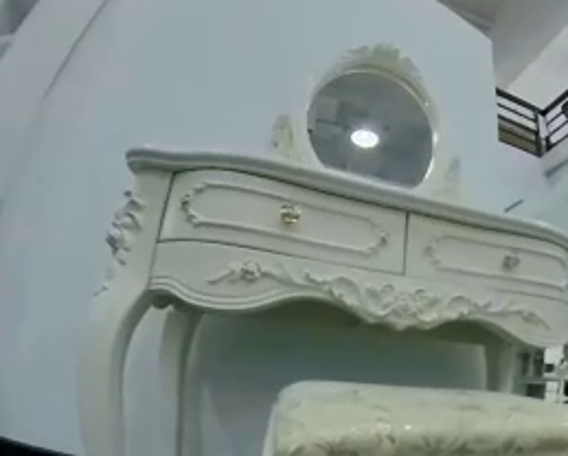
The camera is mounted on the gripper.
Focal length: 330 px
In the depth comparison of the spot at [244, 415] and the dressing table at [347, 259], the closer one is the dressing table at [347, 259].
Looking through the camera, the spot at [516, 104] is about 340.4 centimeters away.
The distance of the dressing table at [347, 259] from the spot at [270, 88] is about 81.9 centimeters.
From where the picture was taken, the spot at [566, 415] is about 18.9 centimeters away.
